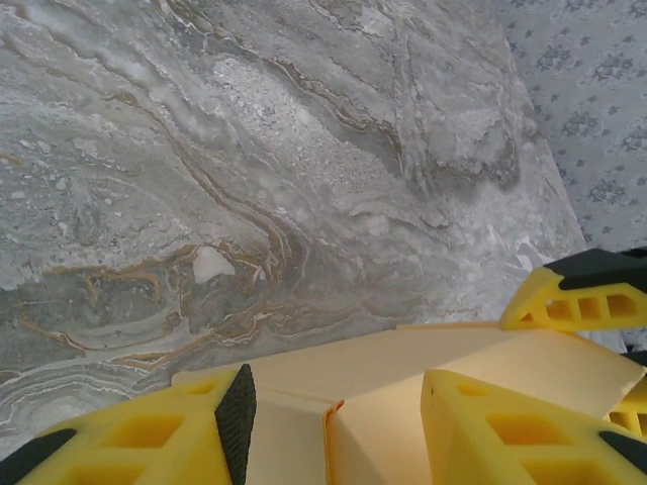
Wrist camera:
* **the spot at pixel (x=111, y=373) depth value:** 6.2 inches
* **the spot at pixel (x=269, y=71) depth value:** 10.2 inches
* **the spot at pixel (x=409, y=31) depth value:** 15.9 inches
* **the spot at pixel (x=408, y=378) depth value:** 4.7 inches
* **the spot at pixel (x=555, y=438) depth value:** 2.5 inches
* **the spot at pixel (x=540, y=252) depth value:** 18.4 inches
